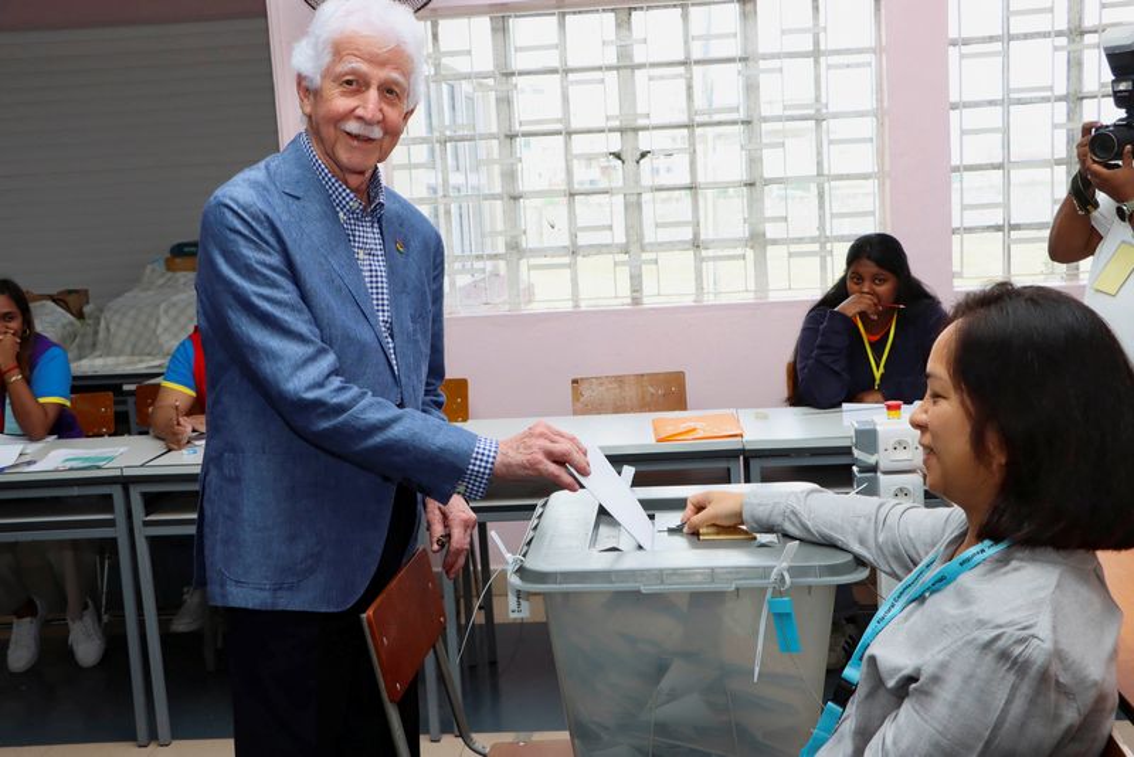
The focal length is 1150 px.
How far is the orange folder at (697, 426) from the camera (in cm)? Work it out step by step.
Edges: (652, 429), (741, 425)
True size ≈ 25.3 cm
Size in pixels = √((741 − 652)² + (429 − 425)²) = 89 px
Depth = focal length × true size / size in pixels = 1150 × 25.3 / 89 = 326.9 cm
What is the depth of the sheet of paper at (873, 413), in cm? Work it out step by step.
Edges: (841, 414), (910, 414)
True size ≈ 20.5 cm
Size in pixels = 910 − 841 = 69 px
Depth = focal length × true size / size in pixels = 1150 × 20.5 / 69 = 341.7 cm
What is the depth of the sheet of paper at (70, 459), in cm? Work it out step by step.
Edges: (25, 468), (126, 447)
True size ≈ 30.2 cm
Size in pixels = √((126 − 25)² + (468 − 447)²) = 103 px
Depth = focal length × true size / size in pixels = 1150 × 30.2 / 103 = 337.2 cm
